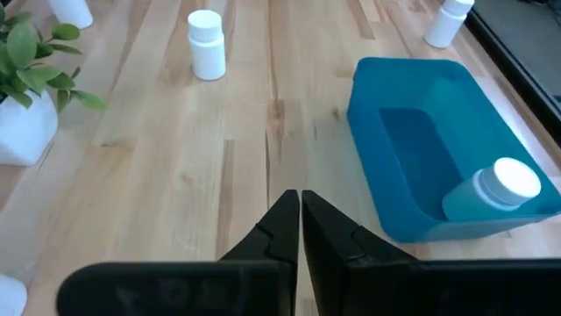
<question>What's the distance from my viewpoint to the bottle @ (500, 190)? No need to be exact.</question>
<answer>219 millimeters from the camera.</answer>
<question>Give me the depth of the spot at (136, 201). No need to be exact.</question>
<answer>Roughly 253 millimeters from the viewpoint.</answer>
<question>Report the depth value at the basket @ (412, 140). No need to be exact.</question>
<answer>Roughly 329 millimeters from the viewpoint.</answer>
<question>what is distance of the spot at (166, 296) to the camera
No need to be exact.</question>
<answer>The camera is 35 millimeters from the spot at (166, 296).</answer>
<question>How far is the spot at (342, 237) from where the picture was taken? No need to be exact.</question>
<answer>68 millimeters or so.</answer>
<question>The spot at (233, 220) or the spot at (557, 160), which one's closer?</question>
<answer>The nearer one is the spot at (233, 220).</answer>
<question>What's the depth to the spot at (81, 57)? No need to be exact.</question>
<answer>Estimated at 354 millimeters.</answer>
